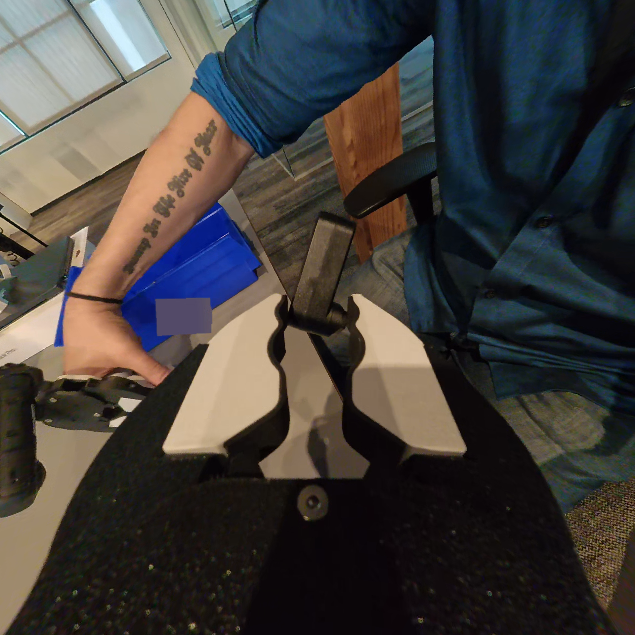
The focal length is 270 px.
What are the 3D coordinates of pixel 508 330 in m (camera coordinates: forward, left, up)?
(0.350, -0.251, -0.018)

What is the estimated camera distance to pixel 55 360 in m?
0.526

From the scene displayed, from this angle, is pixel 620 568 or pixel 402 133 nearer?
pixel 620 568

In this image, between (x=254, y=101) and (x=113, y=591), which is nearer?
(x=113, y=591)

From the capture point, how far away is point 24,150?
3.683 meters

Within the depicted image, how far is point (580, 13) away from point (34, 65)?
5583 millimetres

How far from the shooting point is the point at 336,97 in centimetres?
30.8

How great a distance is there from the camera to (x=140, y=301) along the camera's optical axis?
1.240 feet

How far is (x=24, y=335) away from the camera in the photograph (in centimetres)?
52.6

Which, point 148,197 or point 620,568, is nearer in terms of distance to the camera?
point 148,197

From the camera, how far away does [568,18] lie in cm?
19.0

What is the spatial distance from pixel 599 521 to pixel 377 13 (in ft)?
3.823

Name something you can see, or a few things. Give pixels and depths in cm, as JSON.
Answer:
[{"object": "wooden post", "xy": [371, 137], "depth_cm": 77.5}, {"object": "white box", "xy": [24, 340], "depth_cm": 53.0}, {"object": "black USB hub", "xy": [326, 261], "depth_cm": 12.7}, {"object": "chair armrest", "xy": [387, 186], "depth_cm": 51.0}, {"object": "blue bin", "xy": [199, 272], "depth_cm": 38.7}]

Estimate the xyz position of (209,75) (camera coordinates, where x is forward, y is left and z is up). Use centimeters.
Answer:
(29.0, 11.8, 26.4)

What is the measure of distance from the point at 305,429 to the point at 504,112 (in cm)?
36.8

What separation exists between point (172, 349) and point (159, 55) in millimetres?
5109

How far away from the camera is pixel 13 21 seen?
118.52 inches

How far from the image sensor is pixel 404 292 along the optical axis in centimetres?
50.9
